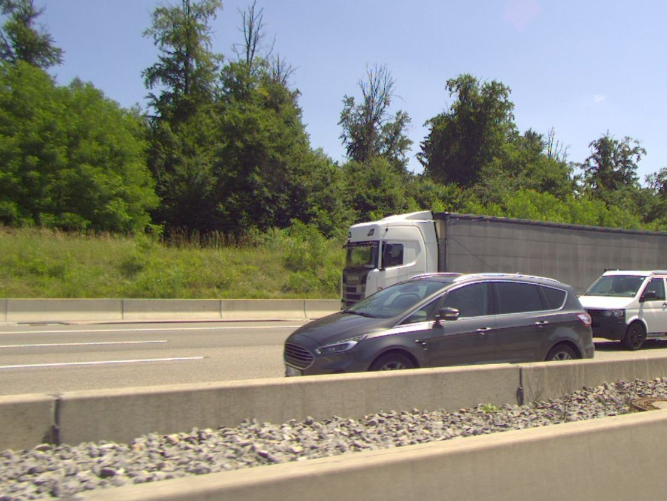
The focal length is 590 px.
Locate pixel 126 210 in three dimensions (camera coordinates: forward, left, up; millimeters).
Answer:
(38690, 12843, 2359)

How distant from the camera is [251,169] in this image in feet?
146

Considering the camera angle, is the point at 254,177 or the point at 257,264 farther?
the point at 254,177

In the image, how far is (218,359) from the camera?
1085 cm

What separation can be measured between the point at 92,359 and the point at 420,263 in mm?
11546

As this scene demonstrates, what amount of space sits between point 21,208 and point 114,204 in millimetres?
4774

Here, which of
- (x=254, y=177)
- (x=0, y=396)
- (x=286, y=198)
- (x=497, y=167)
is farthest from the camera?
(x=497, y=167)

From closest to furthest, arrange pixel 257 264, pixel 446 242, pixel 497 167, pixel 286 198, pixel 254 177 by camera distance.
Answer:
pixel 446 242, pixel 257 264, pixel 254 177, pixel 286 198, pixel 497 167

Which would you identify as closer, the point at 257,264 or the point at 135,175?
the point at 257,264

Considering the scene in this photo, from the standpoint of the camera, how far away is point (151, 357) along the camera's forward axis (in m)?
11.2

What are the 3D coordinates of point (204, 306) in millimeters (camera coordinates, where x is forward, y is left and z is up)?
(23296, 4896, -2120)

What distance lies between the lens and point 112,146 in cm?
3777

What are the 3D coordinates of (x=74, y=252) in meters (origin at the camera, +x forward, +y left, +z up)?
(27.46, 11.37, -0.12)

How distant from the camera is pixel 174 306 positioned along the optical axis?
22.9 meters

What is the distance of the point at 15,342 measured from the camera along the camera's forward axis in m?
13.5

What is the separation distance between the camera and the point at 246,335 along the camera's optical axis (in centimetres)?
1537

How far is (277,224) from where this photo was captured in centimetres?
4714

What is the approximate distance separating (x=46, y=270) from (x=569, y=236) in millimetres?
21377

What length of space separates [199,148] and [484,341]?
50.1m

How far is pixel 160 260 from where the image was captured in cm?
2851

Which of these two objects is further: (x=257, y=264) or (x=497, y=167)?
(x=497, y=167)

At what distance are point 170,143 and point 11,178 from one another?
2093cm

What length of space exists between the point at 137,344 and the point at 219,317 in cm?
927
